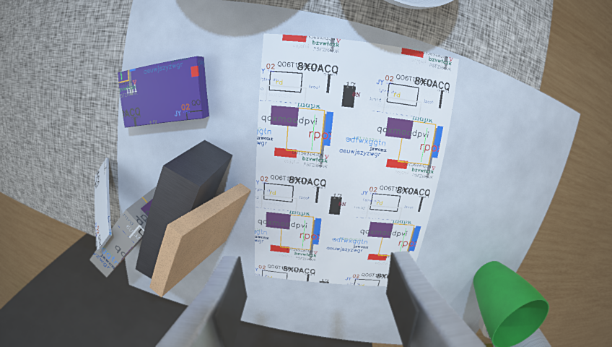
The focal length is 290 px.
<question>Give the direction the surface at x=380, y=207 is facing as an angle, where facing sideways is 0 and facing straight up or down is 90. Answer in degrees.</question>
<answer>90</answer>
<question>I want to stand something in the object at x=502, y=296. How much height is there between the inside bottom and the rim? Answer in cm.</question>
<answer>10.1</answer>
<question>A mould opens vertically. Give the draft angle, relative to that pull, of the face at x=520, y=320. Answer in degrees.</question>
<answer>6</answer>
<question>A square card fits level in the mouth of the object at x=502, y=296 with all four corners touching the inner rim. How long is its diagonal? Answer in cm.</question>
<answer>8.3</answer>
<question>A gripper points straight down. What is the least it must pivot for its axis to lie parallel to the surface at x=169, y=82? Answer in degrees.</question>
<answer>90</answer>
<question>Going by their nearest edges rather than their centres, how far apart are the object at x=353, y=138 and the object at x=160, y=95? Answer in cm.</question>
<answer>5.5</answer>
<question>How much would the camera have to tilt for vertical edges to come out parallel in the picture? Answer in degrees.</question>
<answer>71</answer>
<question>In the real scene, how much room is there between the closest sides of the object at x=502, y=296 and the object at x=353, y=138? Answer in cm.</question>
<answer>9.9</answer>
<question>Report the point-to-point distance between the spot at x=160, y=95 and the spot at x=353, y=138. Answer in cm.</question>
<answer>21.5</answer>
